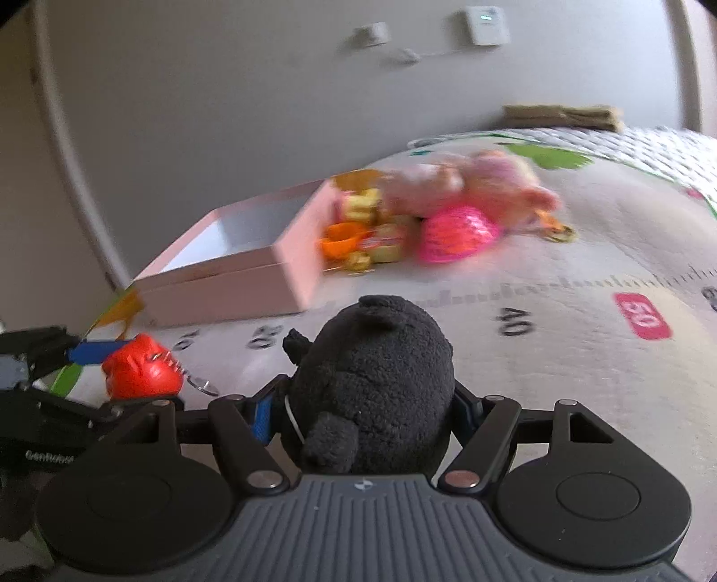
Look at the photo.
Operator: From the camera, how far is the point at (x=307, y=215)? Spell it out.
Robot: Thirty-two centimetres.
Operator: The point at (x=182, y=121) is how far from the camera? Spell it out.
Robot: One hundred five centimetres.
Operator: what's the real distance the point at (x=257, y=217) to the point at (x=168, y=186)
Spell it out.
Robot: One hundred nine centimetres.
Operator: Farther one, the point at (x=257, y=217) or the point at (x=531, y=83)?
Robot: The point at (x=531, y=83).
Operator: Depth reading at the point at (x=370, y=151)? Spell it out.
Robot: One hundred fourteen centimetres.
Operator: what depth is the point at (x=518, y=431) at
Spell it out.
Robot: Eight centimetres.
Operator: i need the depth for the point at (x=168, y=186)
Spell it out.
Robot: One hundred twenty-one centimetres.
